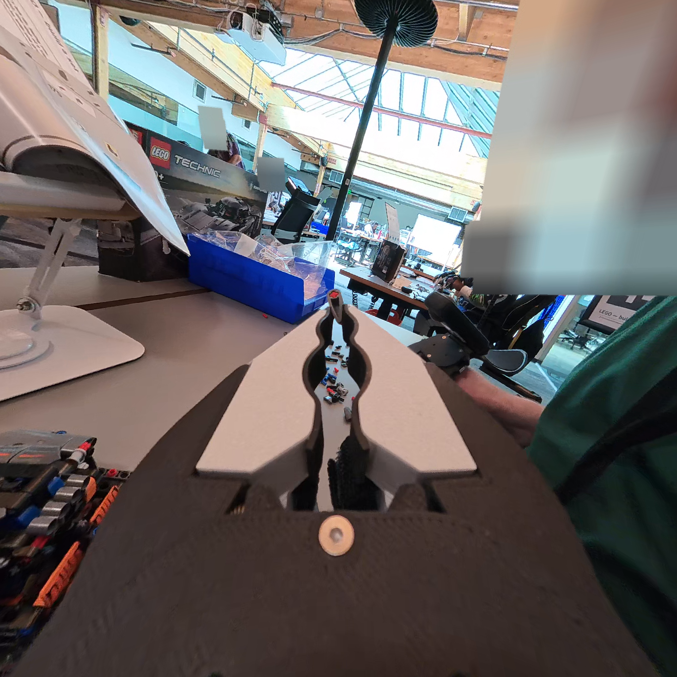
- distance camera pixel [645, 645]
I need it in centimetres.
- about 17 cm
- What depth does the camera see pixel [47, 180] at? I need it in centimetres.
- about 24 cm
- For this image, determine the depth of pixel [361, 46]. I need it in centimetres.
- about 368 cm
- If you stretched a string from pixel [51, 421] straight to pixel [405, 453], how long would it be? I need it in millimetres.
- about 319 mm
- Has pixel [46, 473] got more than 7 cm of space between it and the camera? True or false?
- true
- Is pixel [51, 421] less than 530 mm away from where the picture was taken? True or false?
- true
